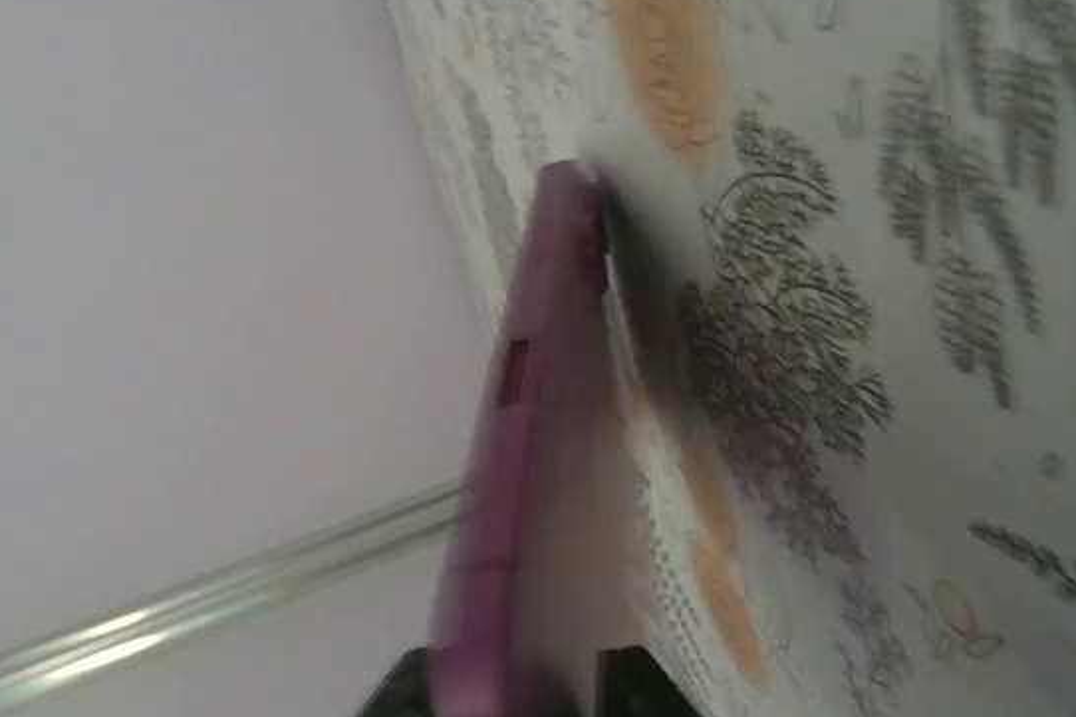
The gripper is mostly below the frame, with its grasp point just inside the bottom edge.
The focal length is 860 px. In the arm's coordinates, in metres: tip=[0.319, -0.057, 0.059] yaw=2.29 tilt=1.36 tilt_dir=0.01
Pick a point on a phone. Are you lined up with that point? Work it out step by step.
Phone: at (533, 612)
Spot straight below the gripper: (580, 674)
Offset right in the image ≈ -0.008 m
Offset up in the image ≈ 0.014 m
Image right, in the arm's axes = (cos(yaw), sin(yaw)) = (cos(2.29), sin(2.29)) = (-0.659, 0.752)
Image up, in the arm's axes = (-sin(yaw), cos(yaw)) = (-0.752, -0.659)
Move = offset right × image right + offset up × image up = -0.008 × (-0.659, 0.752) + 0.014 × (-0.752, -0.659) = (-0.005, -0.015) m
New position = tip + move = (0.319, -0.057) + (-0.005, -0.015) = (0.314, -0.072) m
Distance to move = √((-0.005)² + (-0.015)²) = 0.016 m
Lined up (within 0.02 m)? 0.016 < 0.02, so yes
